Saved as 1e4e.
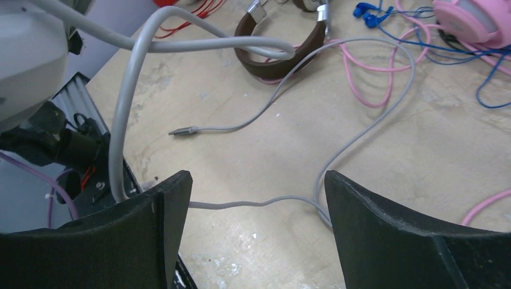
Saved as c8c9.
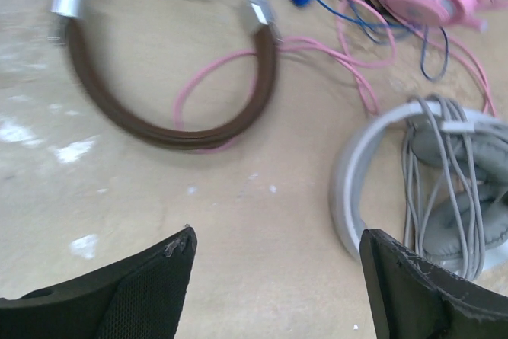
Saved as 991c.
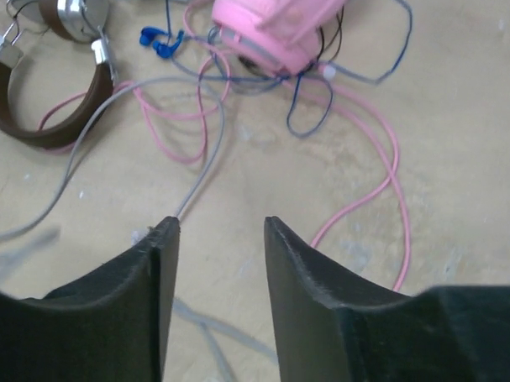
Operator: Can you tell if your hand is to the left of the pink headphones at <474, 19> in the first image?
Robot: yes
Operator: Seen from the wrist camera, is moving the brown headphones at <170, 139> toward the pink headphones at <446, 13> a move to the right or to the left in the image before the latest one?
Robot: right
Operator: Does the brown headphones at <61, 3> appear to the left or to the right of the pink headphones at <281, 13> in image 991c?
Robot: left
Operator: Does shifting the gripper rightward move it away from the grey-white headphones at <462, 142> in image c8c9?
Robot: no
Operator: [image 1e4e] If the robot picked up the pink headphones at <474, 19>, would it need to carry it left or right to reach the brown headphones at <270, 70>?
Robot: left
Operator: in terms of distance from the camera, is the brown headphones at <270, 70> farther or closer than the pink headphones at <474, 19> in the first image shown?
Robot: farther
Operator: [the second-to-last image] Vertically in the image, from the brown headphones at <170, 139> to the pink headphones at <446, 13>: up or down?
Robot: up
